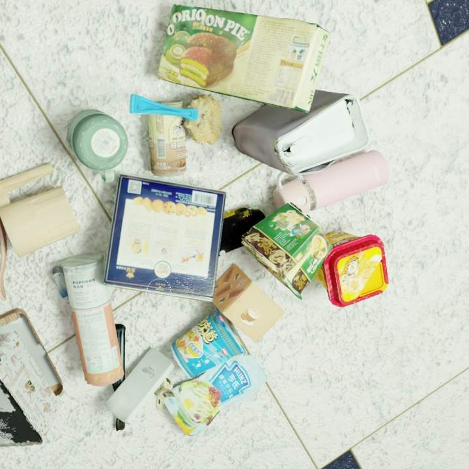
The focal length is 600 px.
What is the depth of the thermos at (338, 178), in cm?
104.9
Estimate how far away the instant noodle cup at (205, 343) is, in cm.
107.1
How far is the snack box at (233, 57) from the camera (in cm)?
86.9
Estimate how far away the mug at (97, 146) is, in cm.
91.2
